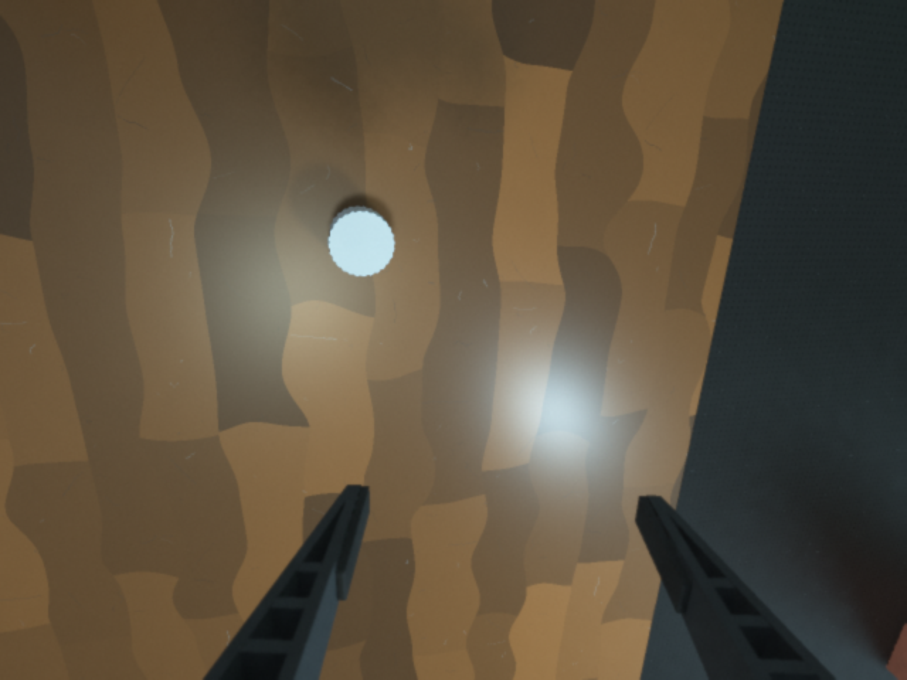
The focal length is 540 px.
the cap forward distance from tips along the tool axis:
22.3 cm.
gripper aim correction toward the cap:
Left by 6.9 cm and up by 1.7 cm.
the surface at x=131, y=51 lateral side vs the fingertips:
Left.
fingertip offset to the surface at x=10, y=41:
Left by 23.8 cm, up by 11.9 cm and forward by 20.9 cm.
